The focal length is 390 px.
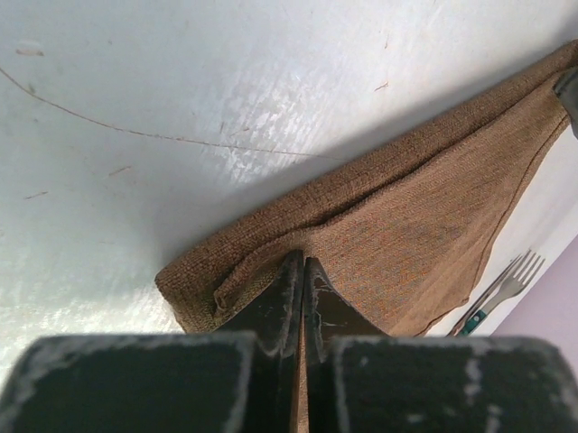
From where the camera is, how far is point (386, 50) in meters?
0.117

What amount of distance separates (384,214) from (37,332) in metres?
0.122

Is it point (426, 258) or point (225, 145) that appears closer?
point (225, 145)

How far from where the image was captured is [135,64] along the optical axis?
3.07 inches

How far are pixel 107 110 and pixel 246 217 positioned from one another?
51 millimetres

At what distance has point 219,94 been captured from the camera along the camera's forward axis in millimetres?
93

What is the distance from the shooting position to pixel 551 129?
21.3 cm

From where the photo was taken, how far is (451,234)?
21.4 centimetres

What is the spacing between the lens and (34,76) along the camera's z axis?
0.229 ft

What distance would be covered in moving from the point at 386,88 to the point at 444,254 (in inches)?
5.19

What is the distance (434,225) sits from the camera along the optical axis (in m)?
0.196

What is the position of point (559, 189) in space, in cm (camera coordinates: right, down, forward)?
(27.5, -2.7, 37.8)

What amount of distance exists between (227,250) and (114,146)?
0.044 meters

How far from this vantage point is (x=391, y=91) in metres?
0.130

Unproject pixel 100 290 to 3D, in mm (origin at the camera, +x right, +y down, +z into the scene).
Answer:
(-51, 20, 106)

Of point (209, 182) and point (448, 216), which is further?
point (448, 216)

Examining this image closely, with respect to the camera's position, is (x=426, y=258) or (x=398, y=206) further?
(x=426, y=258)

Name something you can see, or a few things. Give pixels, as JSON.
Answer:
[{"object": "fork", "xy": [509, 278]}]
